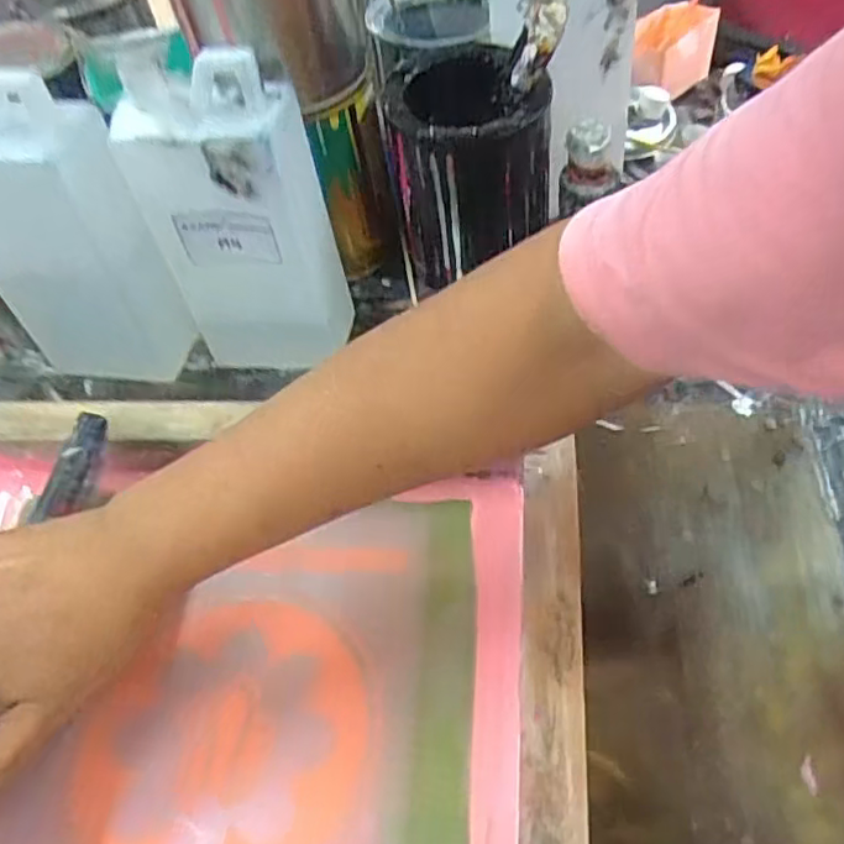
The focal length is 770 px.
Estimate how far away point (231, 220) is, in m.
0.458
